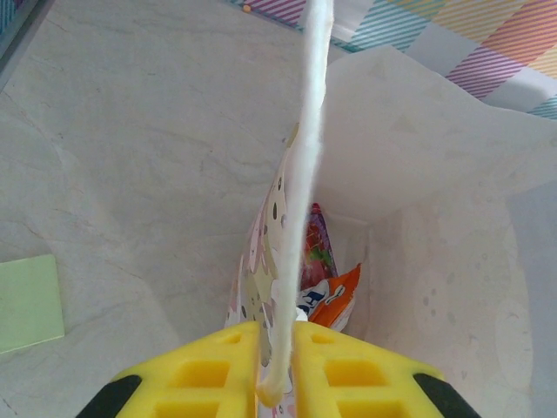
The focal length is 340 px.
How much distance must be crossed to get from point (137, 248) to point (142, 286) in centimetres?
4.0

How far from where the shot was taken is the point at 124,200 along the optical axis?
1.191ft

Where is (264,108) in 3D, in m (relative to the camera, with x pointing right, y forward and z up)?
(-0.012, 0.452, 0.134)

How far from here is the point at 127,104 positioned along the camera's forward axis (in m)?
0.398

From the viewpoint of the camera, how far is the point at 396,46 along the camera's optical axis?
53.3 centimetres

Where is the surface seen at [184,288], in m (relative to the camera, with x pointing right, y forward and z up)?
(-0.092, 0.354, -0.081)

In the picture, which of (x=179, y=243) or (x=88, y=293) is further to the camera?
(x=179, y=243)

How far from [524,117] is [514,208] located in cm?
6.0

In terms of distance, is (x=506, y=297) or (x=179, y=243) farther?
(x=179, y=243)

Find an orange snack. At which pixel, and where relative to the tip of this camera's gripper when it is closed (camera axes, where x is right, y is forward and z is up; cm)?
[338, 300], offset (5.3, 19.0, -4.0)

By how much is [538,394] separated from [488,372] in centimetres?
2.9

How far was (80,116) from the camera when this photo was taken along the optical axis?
1.236 ft

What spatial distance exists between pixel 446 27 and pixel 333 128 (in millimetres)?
395

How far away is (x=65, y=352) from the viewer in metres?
0.307

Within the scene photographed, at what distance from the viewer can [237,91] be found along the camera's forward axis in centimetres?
44.8

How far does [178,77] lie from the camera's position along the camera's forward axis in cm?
42.8

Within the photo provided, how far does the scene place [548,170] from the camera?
191 mm

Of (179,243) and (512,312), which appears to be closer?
(512,312)
